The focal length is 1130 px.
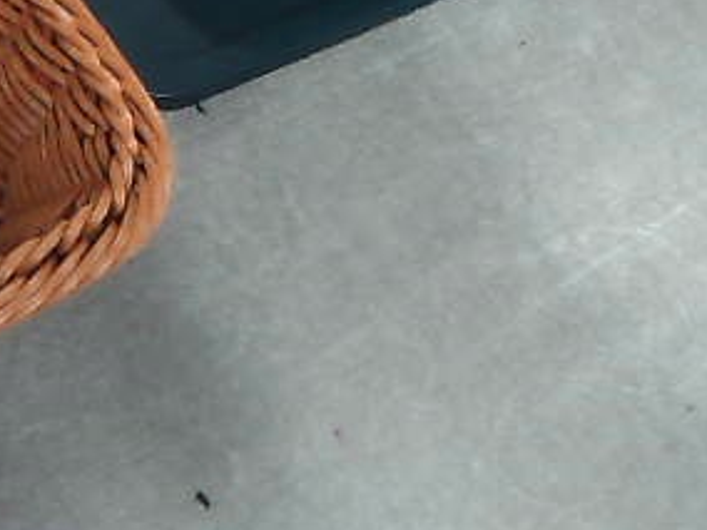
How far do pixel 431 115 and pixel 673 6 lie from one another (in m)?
0.120

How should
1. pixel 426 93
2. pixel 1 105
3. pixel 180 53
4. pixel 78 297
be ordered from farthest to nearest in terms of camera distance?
pixel 426 93, pixel 180 53, pixel 78 297, pixel 1 105

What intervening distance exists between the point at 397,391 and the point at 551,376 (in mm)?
54

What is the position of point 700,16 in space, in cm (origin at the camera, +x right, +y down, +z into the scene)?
(13.7, -9.9, 44.0)

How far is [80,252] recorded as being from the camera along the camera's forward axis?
0.278 metres

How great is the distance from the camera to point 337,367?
1.147ft

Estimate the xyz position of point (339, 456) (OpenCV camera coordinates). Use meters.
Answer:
(-0.004, 0.057, 0.340)

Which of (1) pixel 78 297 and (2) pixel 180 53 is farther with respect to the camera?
(2) pixel 180 53

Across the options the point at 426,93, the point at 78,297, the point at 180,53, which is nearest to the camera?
the point at 78,297

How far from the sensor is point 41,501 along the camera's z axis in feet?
1.034

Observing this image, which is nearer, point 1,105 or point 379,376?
point 1,105

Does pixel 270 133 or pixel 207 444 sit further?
pixel 270 133

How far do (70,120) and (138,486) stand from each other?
10.0 cm

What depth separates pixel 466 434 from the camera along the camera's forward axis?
35.2 centimetres

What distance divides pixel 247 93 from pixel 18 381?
11.5cm

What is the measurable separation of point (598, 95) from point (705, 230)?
0.208ft

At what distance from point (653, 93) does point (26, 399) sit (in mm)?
245

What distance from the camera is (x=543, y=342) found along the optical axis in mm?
371

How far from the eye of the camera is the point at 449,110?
1.290 ft

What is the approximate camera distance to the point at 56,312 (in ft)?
1.097

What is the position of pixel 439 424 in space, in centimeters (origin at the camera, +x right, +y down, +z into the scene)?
(2.6, 5.0, 35.1)

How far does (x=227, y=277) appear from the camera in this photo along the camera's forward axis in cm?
35.1

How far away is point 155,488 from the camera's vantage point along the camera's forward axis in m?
0.323
